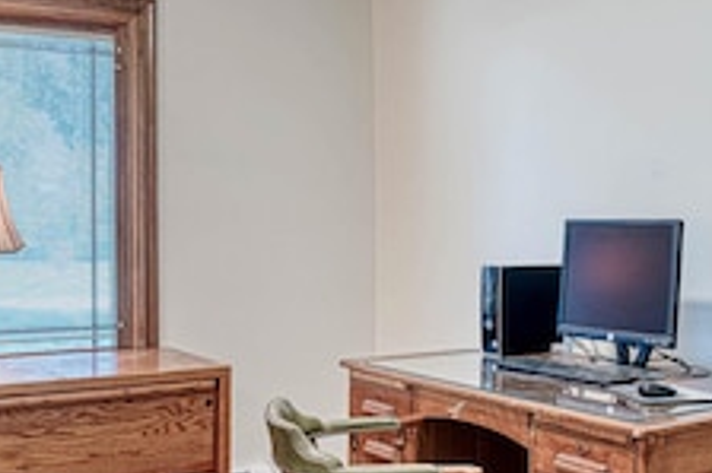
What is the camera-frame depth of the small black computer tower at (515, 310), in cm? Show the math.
Edges: (520, 264), (520, 356)
Actual size across the view ≈ 28.1 cm
Size in the image = 356 - 264 = 92 px
Focal length ≈ 1060 px
Depth = focal length · actual size / size in the image = 1060 · 28.1 / 92 = 323.8 cm
